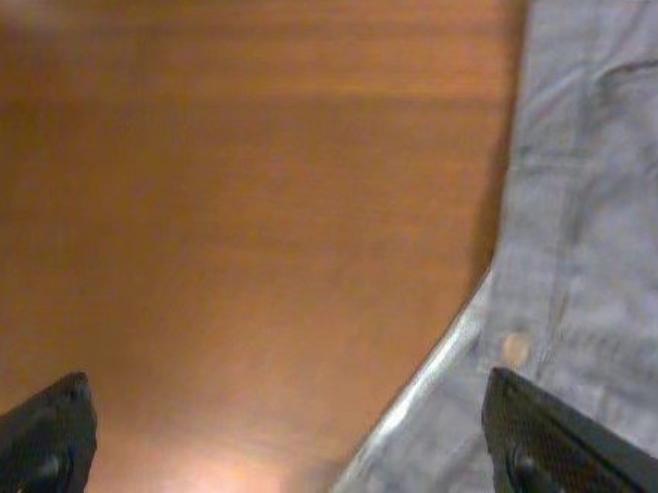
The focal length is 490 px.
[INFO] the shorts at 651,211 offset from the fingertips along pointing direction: 19.5 cm
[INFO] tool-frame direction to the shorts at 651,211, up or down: down
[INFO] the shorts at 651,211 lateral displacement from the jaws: 21.8 cm to the right
